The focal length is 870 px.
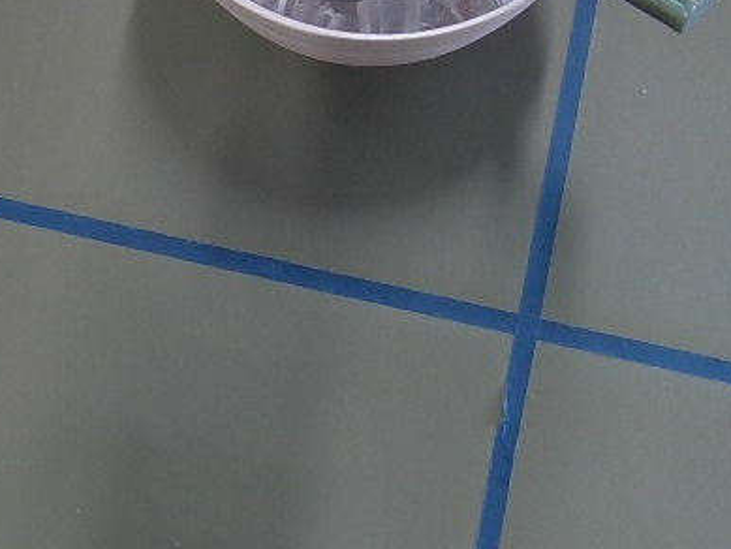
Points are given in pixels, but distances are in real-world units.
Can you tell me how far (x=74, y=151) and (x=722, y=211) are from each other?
0.307m

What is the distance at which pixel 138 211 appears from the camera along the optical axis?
404mm

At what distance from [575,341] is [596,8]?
16.4cm

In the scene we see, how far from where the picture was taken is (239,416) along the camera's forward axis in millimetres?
392

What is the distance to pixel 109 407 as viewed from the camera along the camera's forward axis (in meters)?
0.389

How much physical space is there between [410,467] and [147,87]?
0.217 meters

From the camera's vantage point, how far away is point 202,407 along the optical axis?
1.285ft

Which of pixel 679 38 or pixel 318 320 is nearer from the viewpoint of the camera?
pixel 318 320

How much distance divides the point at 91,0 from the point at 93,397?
0.195m

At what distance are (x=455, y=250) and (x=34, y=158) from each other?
20.5 centimetres

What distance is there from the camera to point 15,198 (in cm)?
40.2

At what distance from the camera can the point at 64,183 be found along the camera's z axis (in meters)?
0.404

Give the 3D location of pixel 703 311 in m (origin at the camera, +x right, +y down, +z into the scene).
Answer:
(0.154, 0.016, 0.410)

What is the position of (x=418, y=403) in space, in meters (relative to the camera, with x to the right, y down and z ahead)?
(0.023, 0.058, 0.397)

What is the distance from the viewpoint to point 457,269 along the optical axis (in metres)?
0.407

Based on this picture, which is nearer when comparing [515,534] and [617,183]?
[515,534]

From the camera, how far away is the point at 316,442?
39.2 cm

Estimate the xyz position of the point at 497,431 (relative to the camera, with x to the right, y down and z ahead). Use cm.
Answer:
(5.8, 7.0, 39.6)

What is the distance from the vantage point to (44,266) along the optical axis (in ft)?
1.304

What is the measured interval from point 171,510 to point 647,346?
0.225 meters

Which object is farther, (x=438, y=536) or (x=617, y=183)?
(x=617, y=183)
